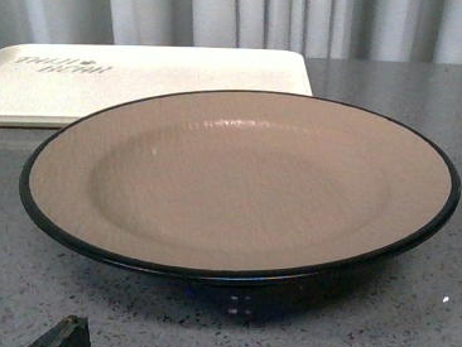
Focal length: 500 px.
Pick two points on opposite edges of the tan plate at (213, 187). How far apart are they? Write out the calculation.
Actual size ≈ 20.9 cm
Opposite edges: (20, 186), (458, 186)
Size in pixels = 458 − 20 = 438 px
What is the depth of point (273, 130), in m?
0.342
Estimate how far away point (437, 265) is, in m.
0.270
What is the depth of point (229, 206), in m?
0.284
